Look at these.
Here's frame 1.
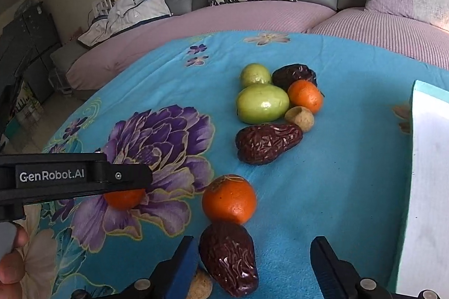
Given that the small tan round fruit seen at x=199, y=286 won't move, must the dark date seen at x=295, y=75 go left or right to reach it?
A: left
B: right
A

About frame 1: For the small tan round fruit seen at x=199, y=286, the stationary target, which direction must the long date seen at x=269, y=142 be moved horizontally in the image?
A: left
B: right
A

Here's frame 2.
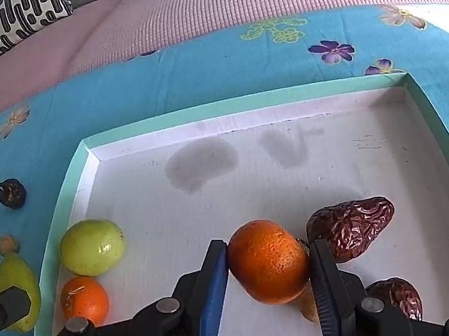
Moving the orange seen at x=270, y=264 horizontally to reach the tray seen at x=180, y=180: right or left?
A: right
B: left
B

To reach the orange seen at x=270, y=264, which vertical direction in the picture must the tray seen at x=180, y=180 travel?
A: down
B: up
A

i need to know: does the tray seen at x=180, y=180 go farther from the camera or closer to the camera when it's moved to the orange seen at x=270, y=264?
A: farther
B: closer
B

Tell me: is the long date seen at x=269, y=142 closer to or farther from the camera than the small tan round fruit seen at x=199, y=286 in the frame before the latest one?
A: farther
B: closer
A

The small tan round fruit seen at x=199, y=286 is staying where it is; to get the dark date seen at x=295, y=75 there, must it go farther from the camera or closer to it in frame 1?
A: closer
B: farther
A

